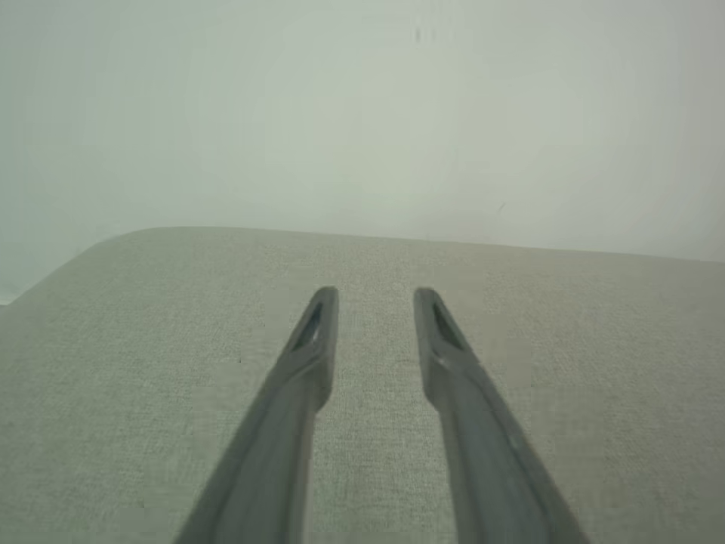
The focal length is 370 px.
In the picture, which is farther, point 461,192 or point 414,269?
point 461,192

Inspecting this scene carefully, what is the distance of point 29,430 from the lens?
214mm

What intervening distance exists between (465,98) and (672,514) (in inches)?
21.42

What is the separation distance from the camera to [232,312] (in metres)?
0.314

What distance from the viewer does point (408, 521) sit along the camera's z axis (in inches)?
7.23

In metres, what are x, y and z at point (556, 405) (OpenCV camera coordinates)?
(0.128, 0.088, 0.243)

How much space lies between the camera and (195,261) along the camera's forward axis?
1.290 feet

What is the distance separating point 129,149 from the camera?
59.8 centimetres

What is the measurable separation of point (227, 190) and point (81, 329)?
38.7cm

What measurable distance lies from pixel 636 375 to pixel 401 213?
1.456 feet

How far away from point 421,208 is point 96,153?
56.4cm

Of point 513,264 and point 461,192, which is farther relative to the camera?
point 461,192

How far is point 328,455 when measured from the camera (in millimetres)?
209

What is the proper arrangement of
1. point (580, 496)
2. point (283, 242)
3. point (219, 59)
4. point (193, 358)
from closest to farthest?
point (580, 496) → point (193, 358) → point (283, 242) → point (219, 59)

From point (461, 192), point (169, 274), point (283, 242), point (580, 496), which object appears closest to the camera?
point (580, 496)

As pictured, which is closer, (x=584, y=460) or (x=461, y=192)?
(x=584, y=460)

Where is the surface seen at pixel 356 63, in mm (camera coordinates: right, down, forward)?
(-10, -313, 536)

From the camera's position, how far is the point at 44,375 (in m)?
0.251

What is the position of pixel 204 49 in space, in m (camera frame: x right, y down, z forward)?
(-0.236, -0.333, 0.528)

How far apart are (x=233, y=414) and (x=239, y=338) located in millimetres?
70

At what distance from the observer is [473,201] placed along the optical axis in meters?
0.640

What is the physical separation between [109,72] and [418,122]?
0.488m

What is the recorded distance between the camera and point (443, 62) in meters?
0.535
